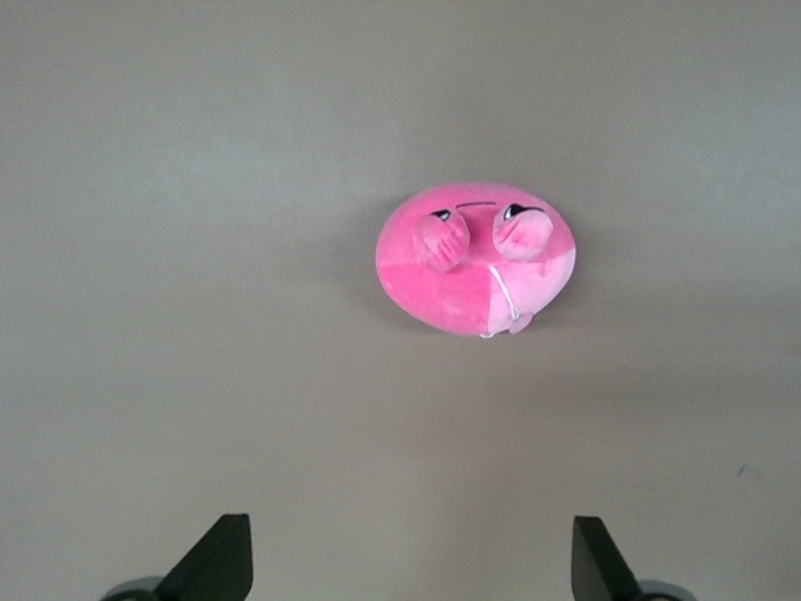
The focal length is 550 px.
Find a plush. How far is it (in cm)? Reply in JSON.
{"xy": [474, 256], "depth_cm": 45.9}
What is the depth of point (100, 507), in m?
0.68
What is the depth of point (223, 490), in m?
0.67
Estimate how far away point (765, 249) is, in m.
0.60
